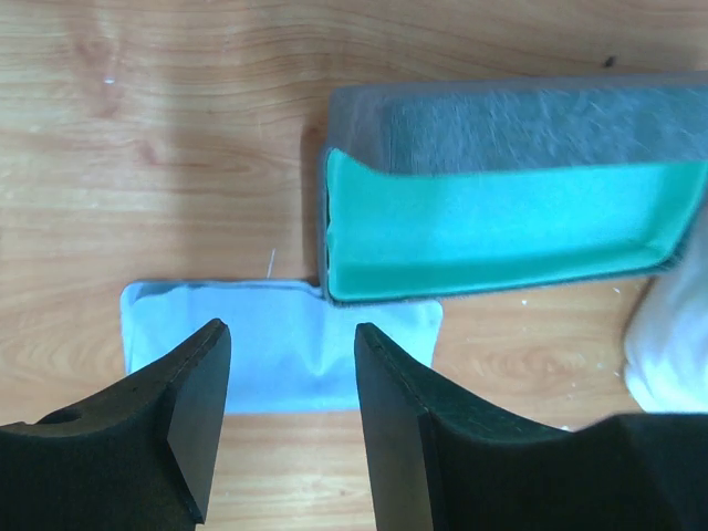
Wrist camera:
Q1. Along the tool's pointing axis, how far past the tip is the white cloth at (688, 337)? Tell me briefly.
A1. That'd be 0.032m.

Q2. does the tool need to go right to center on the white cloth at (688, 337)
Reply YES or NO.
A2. YES

